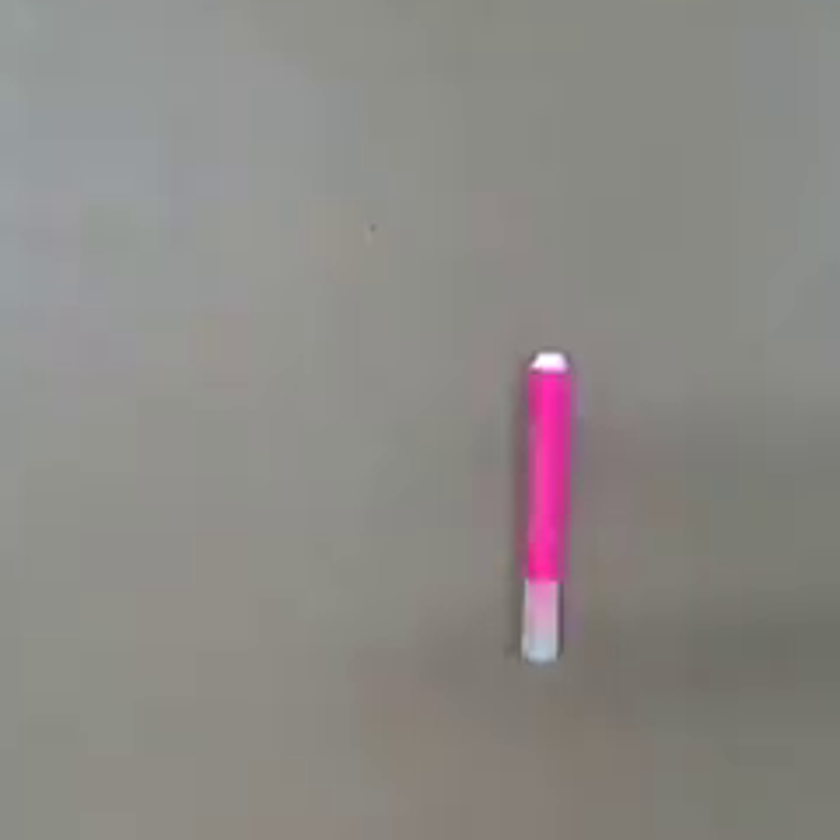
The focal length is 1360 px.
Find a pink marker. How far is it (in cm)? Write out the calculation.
Location: (544, 505)
Edge pixels: (539, 663), (550, 352)
Span in pixels = √((550 - 539)² + (663 - 352)²) = 311 px
Physical span ≈ 13.5 cm
Depth = focal length · physical span / span in pixels = 1360 · 13.5 / 311 = 59.0 cm
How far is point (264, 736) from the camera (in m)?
0.611
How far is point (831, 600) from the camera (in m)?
0.600
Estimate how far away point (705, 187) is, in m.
0.571
